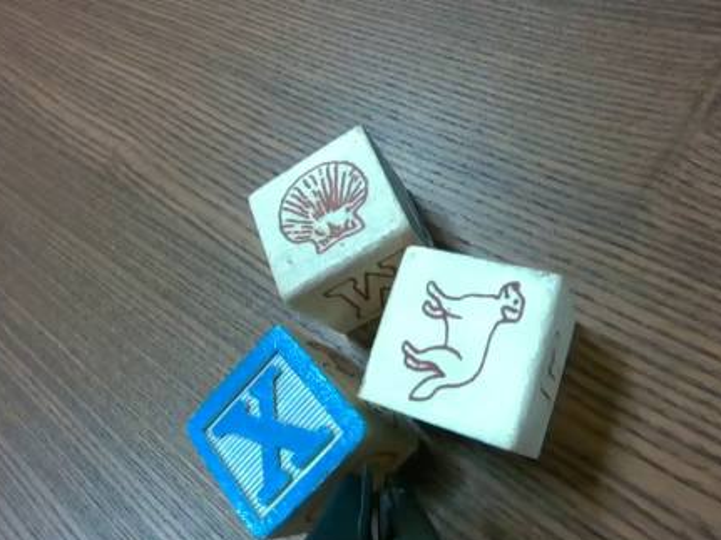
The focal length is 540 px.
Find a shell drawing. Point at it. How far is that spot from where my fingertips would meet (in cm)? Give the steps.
Where the fingertips would meet: pixel (373, 499), depth ≈ 9.5 cm
Shell drawing: pixel (325, 198), depth ≈ 11.3 cm
Ahead = object depth - fingertip depth = 11.3 - 9.5 = 1.8 cm
Right of the fingertips ≈ -1.0 cm
Down from the fingertips ≈ -5.6 cm
Distance = √(ahead² + right² + down²) = √(1.8² + (-1.0)² + (-5.6)²) = 6.0 cm
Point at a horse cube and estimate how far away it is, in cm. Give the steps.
Location: (470, 348)
Edge pixels: (447, 429), (495, 263)
Size in the image = √((495 - 447)² + (429 - 263)²) = 173 px
Real size ≈ 2.9 cm
Depth = focal length · real size / size in the image = 540 · 2.9 / 173 = 9.1 cm
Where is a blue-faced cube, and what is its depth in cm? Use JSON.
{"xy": [285, 432], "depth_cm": 9.9}
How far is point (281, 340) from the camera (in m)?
0.11
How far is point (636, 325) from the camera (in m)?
0.11
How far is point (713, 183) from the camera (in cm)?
11.3
